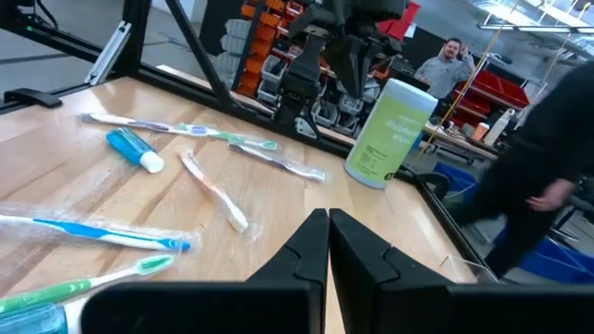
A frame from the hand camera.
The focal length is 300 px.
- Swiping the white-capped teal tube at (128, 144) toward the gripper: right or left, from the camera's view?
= right
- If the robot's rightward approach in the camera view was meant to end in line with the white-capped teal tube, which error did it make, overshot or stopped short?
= overshot
